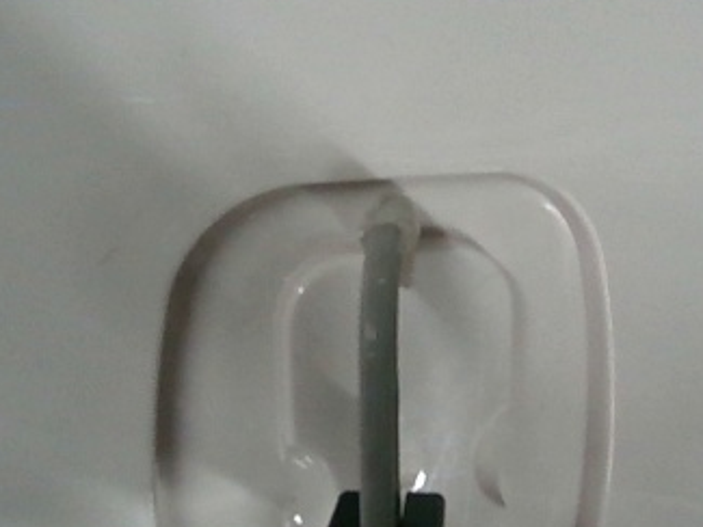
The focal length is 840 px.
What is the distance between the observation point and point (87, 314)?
0.554 feet

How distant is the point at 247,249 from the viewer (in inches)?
6.81

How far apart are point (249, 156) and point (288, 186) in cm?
1.0

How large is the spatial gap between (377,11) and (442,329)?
68 millimetres

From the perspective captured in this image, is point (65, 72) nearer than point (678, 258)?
Yes

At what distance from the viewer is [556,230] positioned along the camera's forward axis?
0.175m

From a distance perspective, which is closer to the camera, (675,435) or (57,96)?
(57,96)

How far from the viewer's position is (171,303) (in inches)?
6.85

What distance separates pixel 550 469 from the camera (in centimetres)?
18.9

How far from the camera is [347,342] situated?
177 millimetres

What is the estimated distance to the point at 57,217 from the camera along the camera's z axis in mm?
161

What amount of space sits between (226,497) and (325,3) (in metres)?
0.105

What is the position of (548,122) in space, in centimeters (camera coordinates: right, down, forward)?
(4.0, -2.9, 16.7)

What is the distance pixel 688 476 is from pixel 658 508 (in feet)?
0.034

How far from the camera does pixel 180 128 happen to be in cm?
16.1

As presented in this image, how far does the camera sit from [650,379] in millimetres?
182

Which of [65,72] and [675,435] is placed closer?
[65,72]

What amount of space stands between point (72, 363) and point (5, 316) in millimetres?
16

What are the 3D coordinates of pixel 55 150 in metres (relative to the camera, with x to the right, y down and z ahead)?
(-0.053, -0.021, 0.157)

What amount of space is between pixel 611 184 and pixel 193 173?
0.084 meters

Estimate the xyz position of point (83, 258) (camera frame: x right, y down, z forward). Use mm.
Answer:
(-50, -1, 165)
